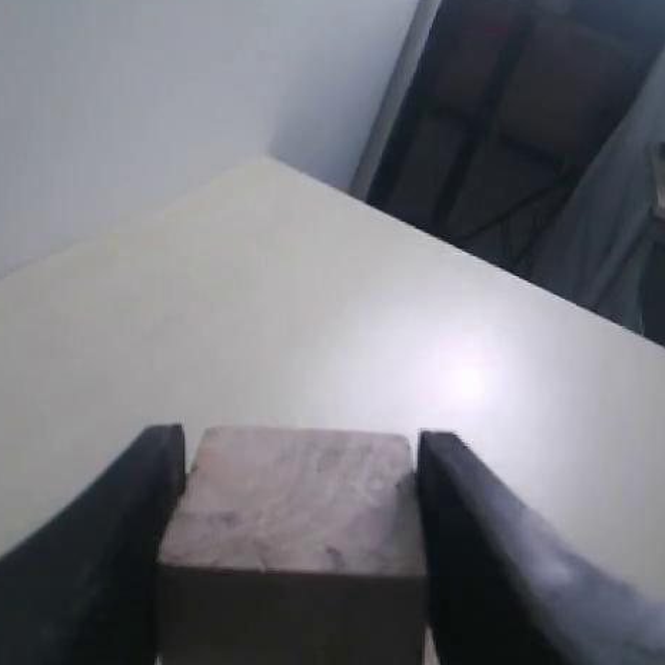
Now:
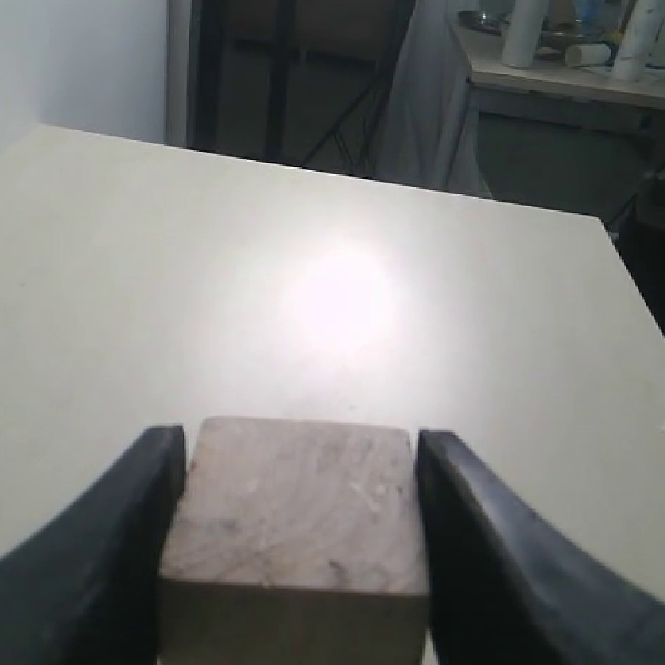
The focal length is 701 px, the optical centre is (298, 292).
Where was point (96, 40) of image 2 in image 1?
[325, 95]
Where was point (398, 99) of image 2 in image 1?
[576, 206]
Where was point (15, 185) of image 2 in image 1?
[233, 201]
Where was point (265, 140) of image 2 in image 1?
[433, 207]
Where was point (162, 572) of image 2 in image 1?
on the gripper
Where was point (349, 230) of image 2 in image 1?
[493, 320]
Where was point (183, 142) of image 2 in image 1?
[366, 193]
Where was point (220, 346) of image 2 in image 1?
[359, 381]
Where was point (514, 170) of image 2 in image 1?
out of view
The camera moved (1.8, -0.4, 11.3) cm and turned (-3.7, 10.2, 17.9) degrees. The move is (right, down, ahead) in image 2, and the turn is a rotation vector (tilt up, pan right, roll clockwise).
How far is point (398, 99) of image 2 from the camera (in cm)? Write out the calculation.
Same point in image 1: (576, 206)
Lens distortion: small
Without the rotation = (576, 206) rotated by (3.7, -10.2, -17.9) degrees = (400, 106)
Parallax in y = 106 - 99 = 7 px, too small to triangulate
Depth by eye ~ 252.5 cm
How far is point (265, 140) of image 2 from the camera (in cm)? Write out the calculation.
Same point in image 1: (433, 207)
Lens distortion: small
Without the rotation = (433, 207) rotated by (3.7, -10.2, -17.9) degrees = (270, 145)
Parallax in x = 270 - 265 = 5 px, too small to triangulate
Depth by eye ~ 275.5 cm
